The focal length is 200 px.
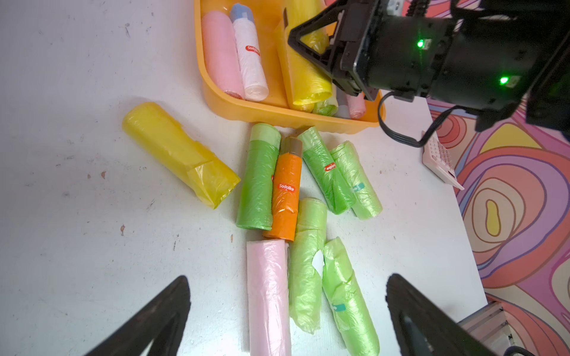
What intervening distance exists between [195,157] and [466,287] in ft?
2.193

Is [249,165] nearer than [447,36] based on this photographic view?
No

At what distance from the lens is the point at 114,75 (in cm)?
26.0

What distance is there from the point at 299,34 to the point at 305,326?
31.5 centimetres

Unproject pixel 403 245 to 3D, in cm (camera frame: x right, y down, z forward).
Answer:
(25.2, 14.1, 42.5)

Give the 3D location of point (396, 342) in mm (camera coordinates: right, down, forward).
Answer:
(194, 277, 350)

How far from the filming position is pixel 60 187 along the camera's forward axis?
208 mm

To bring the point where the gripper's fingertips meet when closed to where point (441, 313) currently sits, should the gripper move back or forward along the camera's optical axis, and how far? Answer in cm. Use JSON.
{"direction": "back", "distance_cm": 2.9}

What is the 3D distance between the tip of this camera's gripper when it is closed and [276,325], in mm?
172

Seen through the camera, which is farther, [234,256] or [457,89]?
[234,256]

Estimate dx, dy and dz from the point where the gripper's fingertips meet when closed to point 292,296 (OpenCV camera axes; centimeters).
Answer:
(0.8, 9.3, 15.5)

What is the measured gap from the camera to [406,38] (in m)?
0.164

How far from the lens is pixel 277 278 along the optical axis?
0.791 feet

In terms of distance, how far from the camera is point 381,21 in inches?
6.62

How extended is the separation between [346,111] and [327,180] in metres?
0.141

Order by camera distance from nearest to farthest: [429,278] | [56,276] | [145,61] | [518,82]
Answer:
[518,82], [56,276], [145,61], [429,278]

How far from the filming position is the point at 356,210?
35.8 centimetres

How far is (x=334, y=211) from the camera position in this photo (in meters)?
0.336

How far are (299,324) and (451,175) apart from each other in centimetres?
56.6

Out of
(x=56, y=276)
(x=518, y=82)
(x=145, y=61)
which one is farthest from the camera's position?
(x=145, y=61)

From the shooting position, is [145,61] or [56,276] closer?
[56,276]

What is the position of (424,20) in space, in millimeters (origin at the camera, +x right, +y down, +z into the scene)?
(113, -118, 162)

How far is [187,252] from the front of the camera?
24.4 centimetres

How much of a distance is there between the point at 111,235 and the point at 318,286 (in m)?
0.249

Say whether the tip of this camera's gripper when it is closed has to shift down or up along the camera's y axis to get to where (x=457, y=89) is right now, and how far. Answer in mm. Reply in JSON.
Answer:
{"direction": "up", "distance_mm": 114}

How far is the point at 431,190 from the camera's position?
20.91 inches
